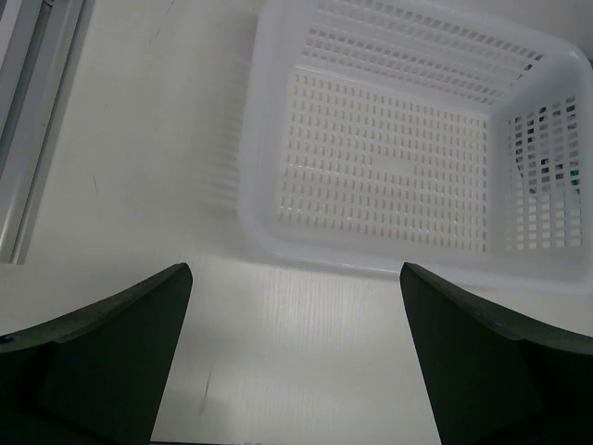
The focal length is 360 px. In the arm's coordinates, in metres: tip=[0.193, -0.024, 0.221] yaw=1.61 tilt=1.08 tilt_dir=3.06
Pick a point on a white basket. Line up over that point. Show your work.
White basket: at (417, 132)
Going straight down, the gripper lands at: (249, 283)
Offset right in the image ≈ 0.194 m
Offset up in the image ≈ 0.179 m
Image right, in the arm's axes = (cos(yaw), sin(yaw)) = (cos(1.61), sin(1.61)) = (-0.039, 0.999)
Image up, in the arm's axes = (-sin(yaw), cos(yaw)) = (-0.999, -0.039)
Move = offset right · image right + offset up · image up = 0.194 · (-0.039, 0.999) + 0.179 · (-0.999, -0.039) = (-0.186, 0.187) m
Target = tip + move = (0.193, -0.024) + (-0.186, 0.187) = (0.007, 0.163) m
Length of the move = √((-0.186)² + 0.187²) = 0.264 m
Already lined up (within 0.02 m)? 0.264 ≥ 0.02, so no
